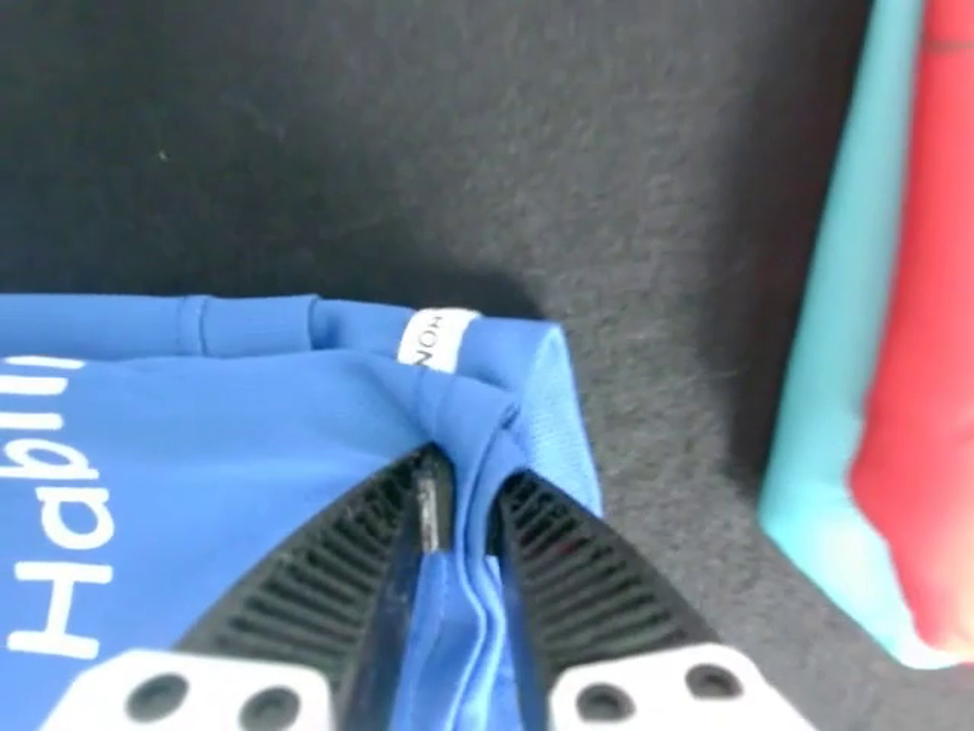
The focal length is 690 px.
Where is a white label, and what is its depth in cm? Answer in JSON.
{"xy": [431, 343], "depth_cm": 13.9}
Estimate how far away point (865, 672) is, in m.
0.166
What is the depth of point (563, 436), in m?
0.145
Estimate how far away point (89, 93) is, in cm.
15.4
